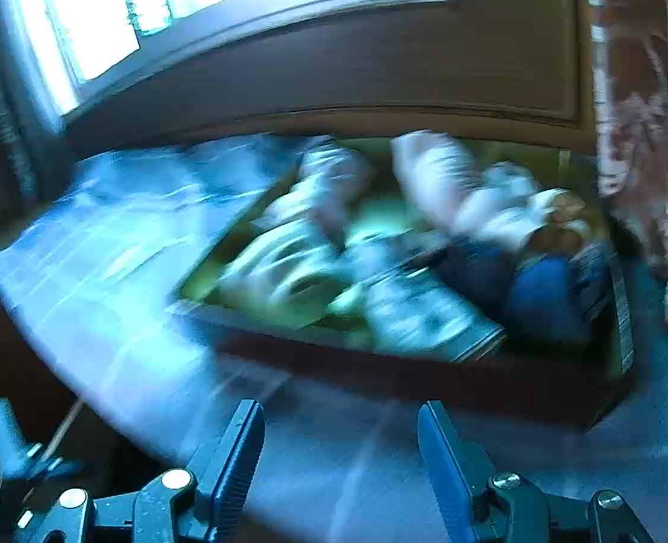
Along the camera's viewing axis, the blue patterned cover near column 102, row 276 is forty-two centimetres out.
The depth of the point at column 465, row 165 is twenty-nine centimetres.
Taking depth into account, the blue patterned cover near column 102, row 276 and the dark tray near column 403, row 276 are forty centimetres apart.
The distance between the camera and the point at column 357, row 226 comes out to thirty-six centimetres.
